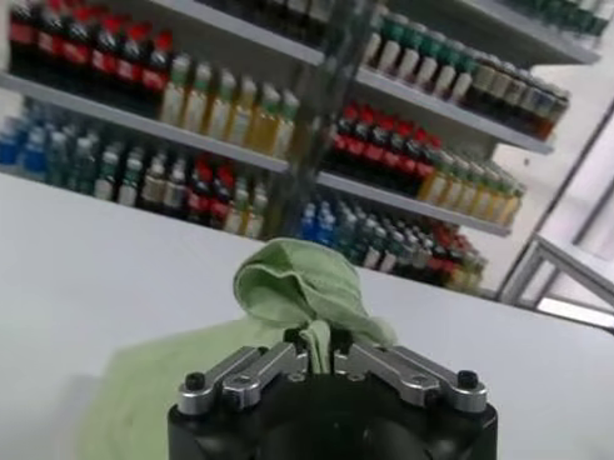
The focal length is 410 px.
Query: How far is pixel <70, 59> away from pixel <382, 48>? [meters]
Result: 0.94 m
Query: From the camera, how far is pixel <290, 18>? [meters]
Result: 1.26 m
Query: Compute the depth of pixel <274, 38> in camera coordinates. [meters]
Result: 1.23 m
